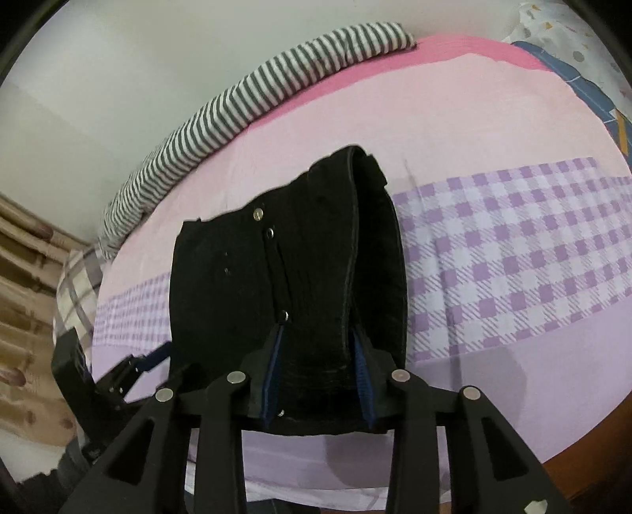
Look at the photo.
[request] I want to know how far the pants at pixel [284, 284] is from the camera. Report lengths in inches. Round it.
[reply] Approx. 7in
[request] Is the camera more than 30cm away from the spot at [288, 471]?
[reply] No
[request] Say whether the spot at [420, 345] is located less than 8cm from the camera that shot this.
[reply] No
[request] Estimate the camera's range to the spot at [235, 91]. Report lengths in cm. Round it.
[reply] Approx. 34cm
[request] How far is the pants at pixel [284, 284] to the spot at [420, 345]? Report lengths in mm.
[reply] Approx. 104mm
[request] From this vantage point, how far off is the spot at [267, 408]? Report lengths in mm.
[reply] Approx. 68mm
